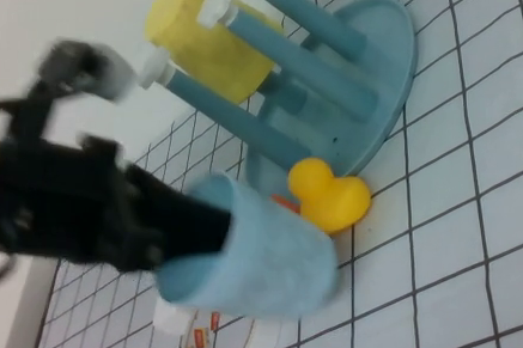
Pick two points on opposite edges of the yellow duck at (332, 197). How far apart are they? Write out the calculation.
Actual span ~ 5.1 cm
Opposite edges: (291, 169), (361, 218)
Span in the image = sqrt((361 - 291)**2 + (218 - 169)**2) = 85 px
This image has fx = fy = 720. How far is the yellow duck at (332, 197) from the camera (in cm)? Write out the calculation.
Depth = focal length * actual span / span in the image = 720 * 5.1 / 85 = 43.2 cm
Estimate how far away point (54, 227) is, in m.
0.33
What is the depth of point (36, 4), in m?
0.61
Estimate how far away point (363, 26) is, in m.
0.51
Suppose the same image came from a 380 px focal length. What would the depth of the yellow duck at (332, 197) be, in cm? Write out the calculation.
Depth = focal length * actual span / span in the image = 380 * 5.1 / 85 = 22.8 cm
